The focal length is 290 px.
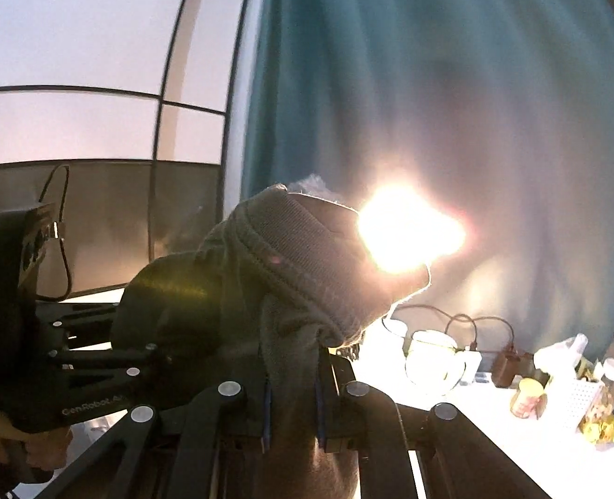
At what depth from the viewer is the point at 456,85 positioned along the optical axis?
1.365ft

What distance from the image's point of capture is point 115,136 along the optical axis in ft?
1.446

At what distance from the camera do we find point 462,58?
388 millimetres

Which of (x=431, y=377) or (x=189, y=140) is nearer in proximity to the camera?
(x=431, y=377)

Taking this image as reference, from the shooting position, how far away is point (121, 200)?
0.483 m

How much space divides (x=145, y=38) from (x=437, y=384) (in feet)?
3.040

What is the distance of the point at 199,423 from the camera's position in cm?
5.9

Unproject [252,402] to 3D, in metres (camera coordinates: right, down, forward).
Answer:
(-0.015, 0.044, 0.074)

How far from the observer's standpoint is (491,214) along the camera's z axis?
0.433m

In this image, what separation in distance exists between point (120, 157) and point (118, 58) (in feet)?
0.708

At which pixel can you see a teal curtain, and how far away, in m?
(434, 92), 0.449 m

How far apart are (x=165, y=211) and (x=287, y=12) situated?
630mm

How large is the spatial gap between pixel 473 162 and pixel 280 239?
0.474 m

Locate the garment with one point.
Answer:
(294, 251)

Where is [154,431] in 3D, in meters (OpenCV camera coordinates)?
(-0.039, 0.047, 0.055)

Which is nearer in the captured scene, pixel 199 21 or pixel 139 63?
pixel 139 63

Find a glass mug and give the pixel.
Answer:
(429, 363)

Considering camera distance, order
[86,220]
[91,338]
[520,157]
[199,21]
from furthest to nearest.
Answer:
[199,21]
[86,220]
[520,157]
[91,338]

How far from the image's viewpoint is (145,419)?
57mm

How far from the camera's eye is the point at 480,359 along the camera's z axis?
44.8cm
